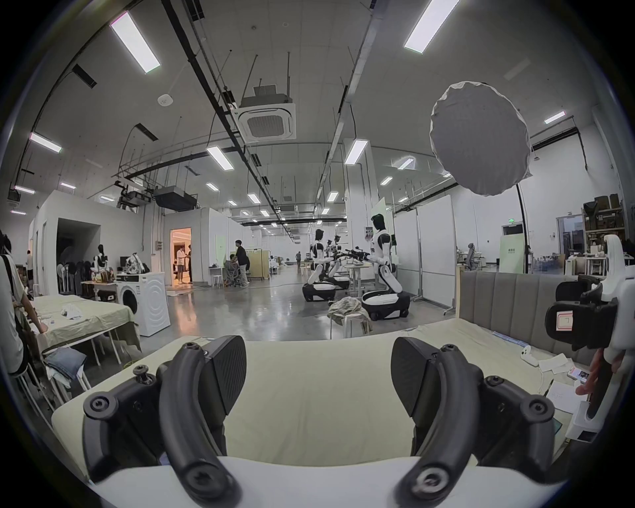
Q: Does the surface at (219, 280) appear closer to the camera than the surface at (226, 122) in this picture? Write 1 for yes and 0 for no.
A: 0
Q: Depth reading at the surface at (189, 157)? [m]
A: 3.77 metres.
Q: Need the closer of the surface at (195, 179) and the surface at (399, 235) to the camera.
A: The surface at (399, 235).
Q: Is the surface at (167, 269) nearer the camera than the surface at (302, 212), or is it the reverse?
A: The surface at (167, 269).
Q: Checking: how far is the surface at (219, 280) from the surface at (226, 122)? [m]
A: 5.61 metres.
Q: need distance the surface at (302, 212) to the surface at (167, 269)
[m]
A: 6.81 metres.
